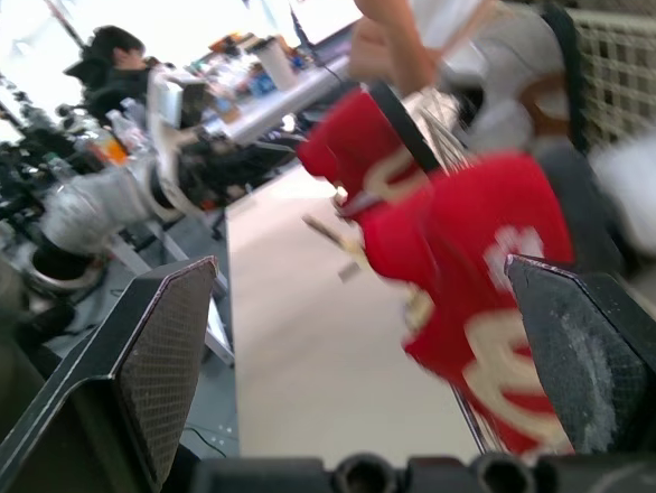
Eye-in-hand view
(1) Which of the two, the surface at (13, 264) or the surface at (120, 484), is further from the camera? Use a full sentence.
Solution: Of the surface at (13, 264) and the surface at (120, 484), the one sitting further away is the surface at (13, 264).
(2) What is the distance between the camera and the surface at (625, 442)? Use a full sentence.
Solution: The range from the camera to the surface at (625, 442) is 6.1 cm.
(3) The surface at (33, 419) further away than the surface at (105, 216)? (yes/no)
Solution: No
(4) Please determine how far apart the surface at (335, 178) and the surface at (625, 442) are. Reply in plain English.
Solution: Straight-line distance, the surface at (335, 178) to the surface at (625, 442): 21.4 cm.
